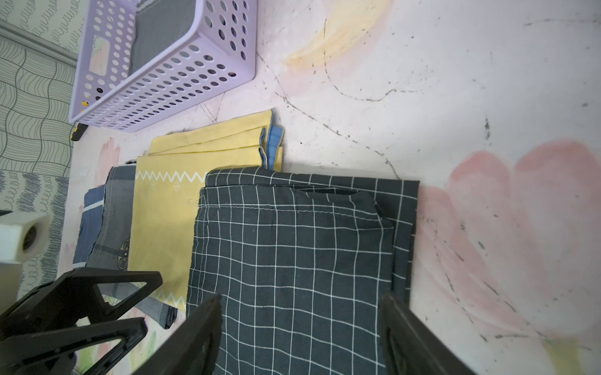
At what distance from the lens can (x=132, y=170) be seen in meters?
0.352

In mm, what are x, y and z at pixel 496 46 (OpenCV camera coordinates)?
(133, -85, 140)

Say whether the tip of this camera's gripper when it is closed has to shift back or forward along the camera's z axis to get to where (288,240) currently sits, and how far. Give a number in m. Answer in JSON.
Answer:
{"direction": "forward", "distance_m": 0.090}

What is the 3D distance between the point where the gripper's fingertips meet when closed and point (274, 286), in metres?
0.101

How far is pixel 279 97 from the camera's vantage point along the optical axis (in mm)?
230

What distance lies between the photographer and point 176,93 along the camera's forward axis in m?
0.272

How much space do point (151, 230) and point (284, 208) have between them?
8.45 inches

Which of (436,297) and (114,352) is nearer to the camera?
(436,297)

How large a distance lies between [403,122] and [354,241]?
93 mm

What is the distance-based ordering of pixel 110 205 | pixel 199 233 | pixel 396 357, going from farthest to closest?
pixel 110 205, pixel 199 233, pixel 396 357

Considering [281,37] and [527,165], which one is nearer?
[527,165]

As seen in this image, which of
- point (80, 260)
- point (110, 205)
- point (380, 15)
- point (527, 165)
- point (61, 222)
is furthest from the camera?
point (61, 222)

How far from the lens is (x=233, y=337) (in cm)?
19.7

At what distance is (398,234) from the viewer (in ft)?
0.484

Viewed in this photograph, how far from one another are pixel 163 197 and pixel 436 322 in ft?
1.014

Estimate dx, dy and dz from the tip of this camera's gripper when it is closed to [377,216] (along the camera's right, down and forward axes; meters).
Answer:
(0.056, -0.029, 0.054)

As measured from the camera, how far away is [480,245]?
0.425 feet

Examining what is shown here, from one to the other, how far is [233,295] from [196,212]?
0.102 m

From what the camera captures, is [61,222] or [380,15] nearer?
[380,15]

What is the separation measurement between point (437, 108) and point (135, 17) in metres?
0.568

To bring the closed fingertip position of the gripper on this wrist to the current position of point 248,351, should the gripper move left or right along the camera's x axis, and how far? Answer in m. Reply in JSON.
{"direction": "left", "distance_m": 0.045}

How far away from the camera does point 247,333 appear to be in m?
0.193

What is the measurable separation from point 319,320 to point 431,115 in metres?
0.170

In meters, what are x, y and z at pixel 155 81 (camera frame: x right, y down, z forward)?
(-0.164, -0.111, 0.243)

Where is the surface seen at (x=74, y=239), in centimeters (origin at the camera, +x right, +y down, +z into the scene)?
(-52.7, 12.2, 49.5)

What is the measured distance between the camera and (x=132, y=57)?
406 mm

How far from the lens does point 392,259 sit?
0.483 ft
